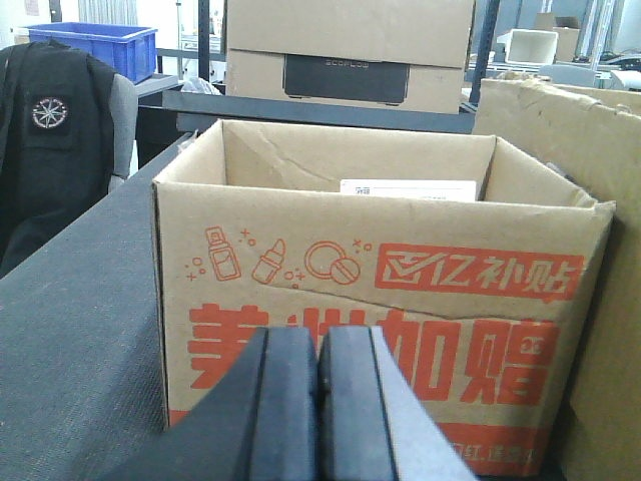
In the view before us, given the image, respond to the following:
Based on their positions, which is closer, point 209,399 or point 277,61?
point 209,399

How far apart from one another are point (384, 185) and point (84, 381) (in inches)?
9.47

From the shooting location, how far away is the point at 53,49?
1056mm

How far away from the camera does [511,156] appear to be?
0.332 meters

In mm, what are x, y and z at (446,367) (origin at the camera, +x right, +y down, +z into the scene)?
(68, 74, 248)

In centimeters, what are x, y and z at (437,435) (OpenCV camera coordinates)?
(1.8, 3.1, 7.1)

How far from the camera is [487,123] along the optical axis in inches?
16.28

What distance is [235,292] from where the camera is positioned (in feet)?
0.764

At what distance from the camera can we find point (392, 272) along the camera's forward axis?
22.8 cm

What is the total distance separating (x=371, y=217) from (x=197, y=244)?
0.079 metres

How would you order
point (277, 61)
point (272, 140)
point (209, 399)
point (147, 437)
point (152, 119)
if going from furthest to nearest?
point (152, 119) → point (277, 61) → point (272, 140) → point (147, 437) → point (209, 399)

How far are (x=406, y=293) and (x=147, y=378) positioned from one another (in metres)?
0.190

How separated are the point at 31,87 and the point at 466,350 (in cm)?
104.3

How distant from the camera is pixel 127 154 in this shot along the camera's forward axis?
3.598 ft

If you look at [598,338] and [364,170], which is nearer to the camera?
[598,338]

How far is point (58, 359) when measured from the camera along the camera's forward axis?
33.9 centimetres

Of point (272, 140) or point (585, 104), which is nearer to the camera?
point (585, 104)

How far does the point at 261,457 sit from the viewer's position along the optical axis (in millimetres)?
66

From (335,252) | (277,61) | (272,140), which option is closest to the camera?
(335,252)

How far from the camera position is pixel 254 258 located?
22.6 centimetres

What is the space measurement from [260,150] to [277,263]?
0.148 meters

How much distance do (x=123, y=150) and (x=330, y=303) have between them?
3.173 feet

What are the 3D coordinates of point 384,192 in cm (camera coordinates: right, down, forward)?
(5.5, -1.9, 36.2)
